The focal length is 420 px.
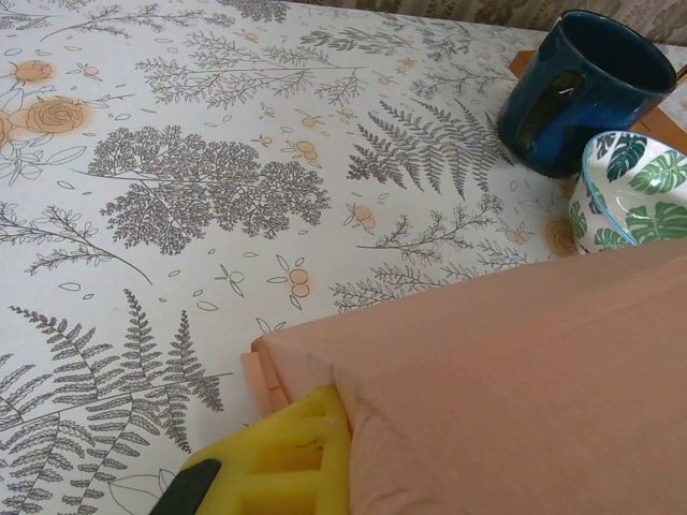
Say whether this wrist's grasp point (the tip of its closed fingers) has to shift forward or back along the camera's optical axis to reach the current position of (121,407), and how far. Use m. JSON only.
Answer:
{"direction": "forward", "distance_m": 0.074}

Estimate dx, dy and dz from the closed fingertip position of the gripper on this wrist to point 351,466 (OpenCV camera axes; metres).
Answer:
(-0.001, -0.003, -0.031)

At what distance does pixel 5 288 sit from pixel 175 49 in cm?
19.4

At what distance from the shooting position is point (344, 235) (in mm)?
244

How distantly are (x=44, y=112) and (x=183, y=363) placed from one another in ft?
0.553

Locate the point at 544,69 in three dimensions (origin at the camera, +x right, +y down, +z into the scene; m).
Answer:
(0.134, -0.128, 0.281)

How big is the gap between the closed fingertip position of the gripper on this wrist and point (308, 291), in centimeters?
12.8

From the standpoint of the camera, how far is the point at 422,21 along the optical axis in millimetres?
406

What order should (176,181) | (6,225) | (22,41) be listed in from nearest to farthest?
(6,225) < (176,181) < (22,41)

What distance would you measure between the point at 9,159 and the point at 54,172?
0.072 feet

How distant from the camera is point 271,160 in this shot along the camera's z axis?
0.259m

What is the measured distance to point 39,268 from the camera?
0.188 metres

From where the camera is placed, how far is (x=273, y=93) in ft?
0.955

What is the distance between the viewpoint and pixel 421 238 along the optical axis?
258mm

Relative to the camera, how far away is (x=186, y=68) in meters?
0.282

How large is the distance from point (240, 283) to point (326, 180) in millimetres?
90

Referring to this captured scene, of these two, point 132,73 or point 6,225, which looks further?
point 132,73

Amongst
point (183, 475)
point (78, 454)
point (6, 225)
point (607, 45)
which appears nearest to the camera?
point (183, 475)

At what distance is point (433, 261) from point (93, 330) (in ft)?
0.587

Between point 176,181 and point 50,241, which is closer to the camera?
point 50,241

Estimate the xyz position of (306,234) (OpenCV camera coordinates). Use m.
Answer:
(-0.023, -0.013, 0.236)

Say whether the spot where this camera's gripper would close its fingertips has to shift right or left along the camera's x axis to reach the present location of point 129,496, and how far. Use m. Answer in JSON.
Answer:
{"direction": "left", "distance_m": 0.083}

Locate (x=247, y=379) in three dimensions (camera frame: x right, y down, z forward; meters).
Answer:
(-0.044, 0.053, 0.183)

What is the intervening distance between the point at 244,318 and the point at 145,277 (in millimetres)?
51

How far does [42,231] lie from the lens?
19.7cm

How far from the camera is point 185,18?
310mm

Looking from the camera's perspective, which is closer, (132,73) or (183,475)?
(183,475)
